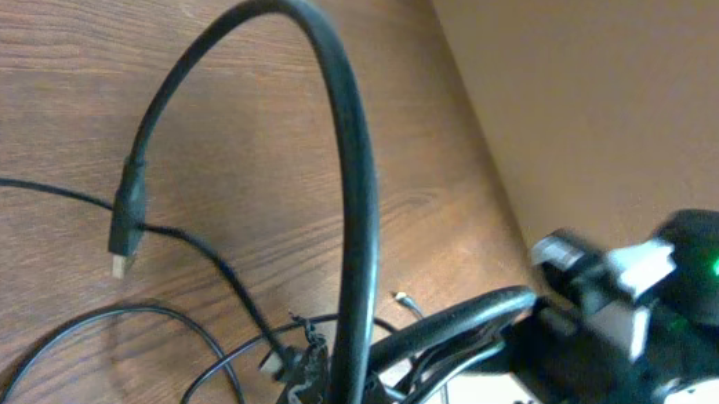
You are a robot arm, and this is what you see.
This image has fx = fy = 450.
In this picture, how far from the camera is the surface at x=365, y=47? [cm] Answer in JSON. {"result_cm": 58.7}
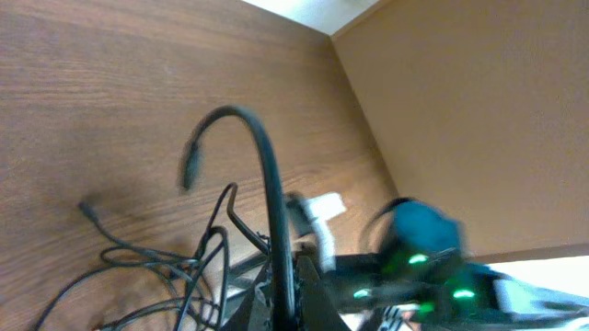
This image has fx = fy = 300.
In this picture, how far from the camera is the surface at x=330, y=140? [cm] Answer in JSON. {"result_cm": 75.3}
